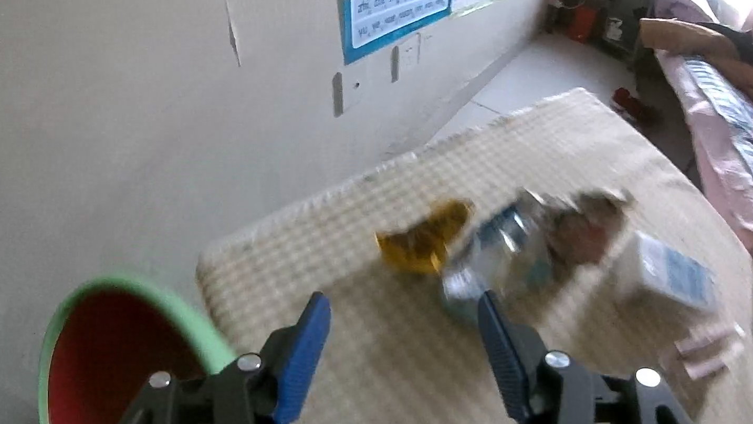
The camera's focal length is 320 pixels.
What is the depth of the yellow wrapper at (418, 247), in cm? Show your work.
Actual span ≈ 5.8 cm
Edges: (386, 262), (463, 228)
Span in the image = sqrt((463 - 386)^2 + (262 - 228)^2) = 84 px
Distance = focal length * actual span / span in the image = 320 * 5.8 / 84 = 22.1 cm
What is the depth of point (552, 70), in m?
1.425
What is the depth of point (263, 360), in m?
0.073
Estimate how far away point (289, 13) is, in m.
0.355
